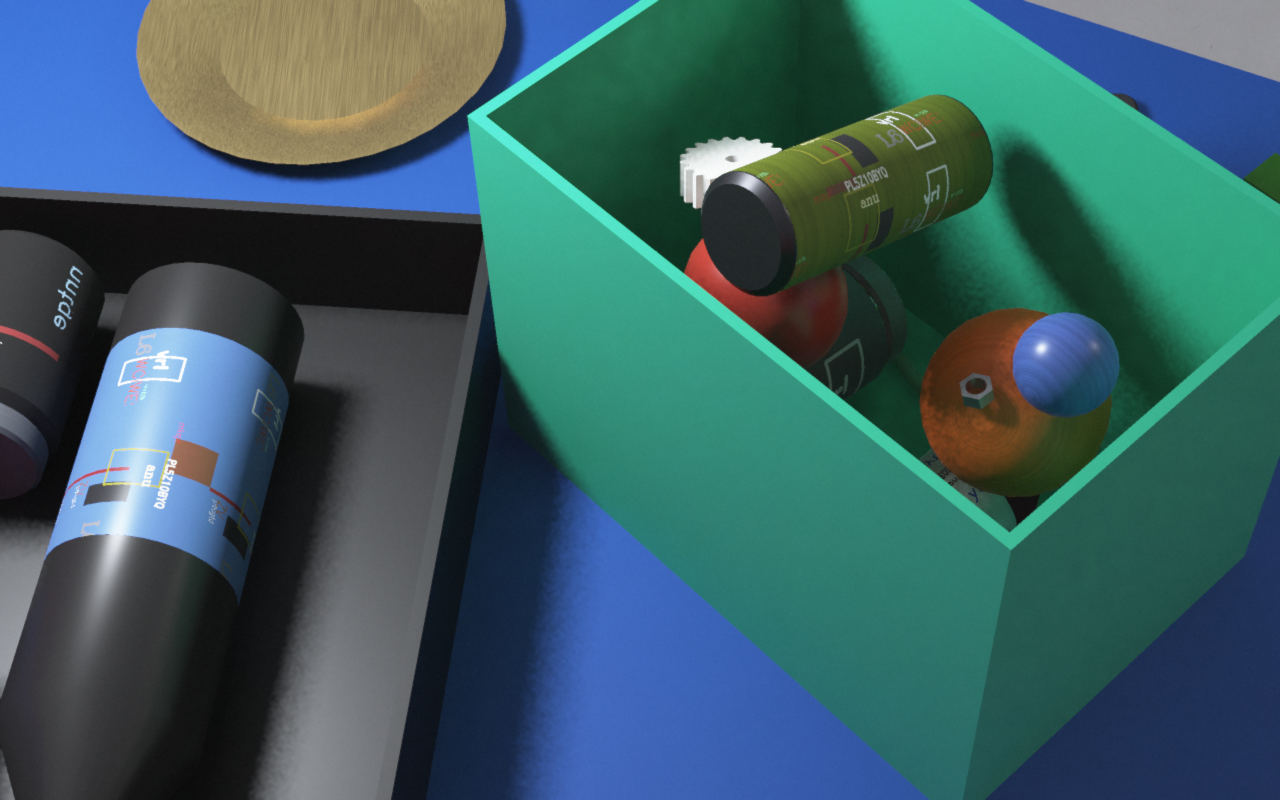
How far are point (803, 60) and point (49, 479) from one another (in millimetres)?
422

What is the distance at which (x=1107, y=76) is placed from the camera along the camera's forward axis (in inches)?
48.27

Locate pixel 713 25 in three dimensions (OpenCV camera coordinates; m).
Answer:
(0.033, -0.170, 0.998)

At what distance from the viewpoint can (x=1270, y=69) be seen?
7.728ft

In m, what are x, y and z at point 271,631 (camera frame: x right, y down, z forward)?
(-0.172, 0.108, 1.023)

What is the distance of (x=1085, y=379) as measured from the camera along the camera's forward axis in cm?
87.6

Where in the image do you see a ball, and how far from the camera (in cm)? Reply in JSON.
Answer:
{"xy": [1065, 365], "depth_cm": 87.5}

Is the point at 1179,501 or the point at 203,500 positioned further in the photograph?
the point at 203,500

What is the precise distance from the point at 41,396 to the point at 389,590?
189 mm

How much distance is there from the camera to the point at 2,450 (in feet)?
3.38

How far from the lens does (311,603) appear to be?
1031 mm

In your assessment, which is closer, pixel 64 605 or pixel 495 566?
pixel 64 605

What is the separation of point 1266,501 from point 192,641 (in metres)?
0.51

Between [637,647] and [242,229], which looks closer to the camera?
[637,647]

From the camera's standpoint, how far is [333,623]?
1.02 metres

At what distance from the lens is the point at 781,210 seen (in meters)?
0.87

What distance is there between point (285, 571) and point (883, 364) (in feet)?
0.99

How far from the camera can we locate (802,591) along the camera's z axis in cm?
93.9
